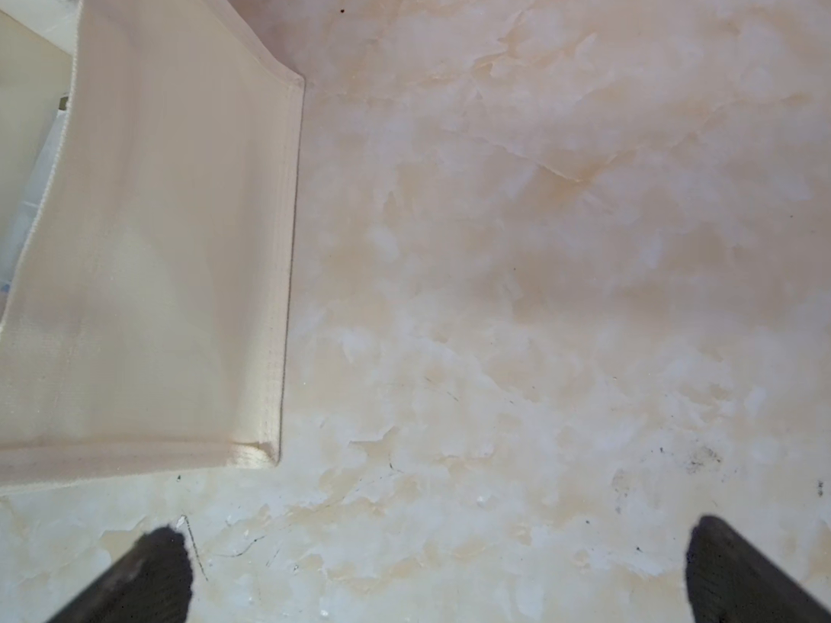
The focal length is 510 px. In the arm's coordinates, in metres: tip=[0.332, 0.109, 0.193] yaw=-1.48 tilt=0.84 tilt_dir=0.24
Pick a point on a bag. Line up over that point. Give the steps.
Bag: at (128, 377)
Where the gripper would land: (502, 507)
Gap right in the image ≈ -0.146 m
Gap up in the image ≈ 0.047 m
Image right, in the arm's axes = (cos(yaw), sin(yaw)) = (cos(-1.48), sin(-1.48)) = (0.091, -0.996)
Image up, in the arm's axes = (-sin(yaw), cos(yaw)) = (0.996, 0.091)
Move = gap right * image right + gap up * image up = -0.146 * (0.091, -0.996) + 0.047 * (0.996, 0.091) = (0.034, 0.150) m
Goal = tip + move = (0.332, 0.109) + (0.034, 0.150) = (0.366, 0.259) m
Distance to move = sqrt(0.034^2 + 0.150^2) = 0.154 m
Lined up to begin with (within 0.02 m)? 0.154 >= 0.02, so no
